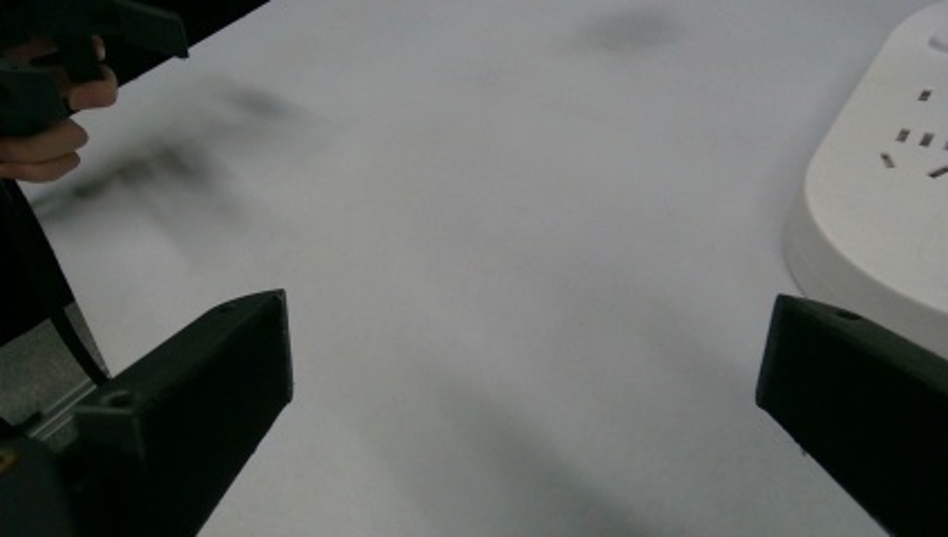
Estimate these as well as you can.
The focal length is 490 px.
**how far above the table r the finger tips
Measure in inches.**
2.9 inches

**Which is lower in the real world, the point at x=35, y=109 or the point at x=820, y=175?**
the point at x=820, y=175

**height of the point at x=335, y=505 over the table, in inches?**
0.0 inches

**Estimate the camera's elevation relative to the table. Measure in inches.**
6.5 inches

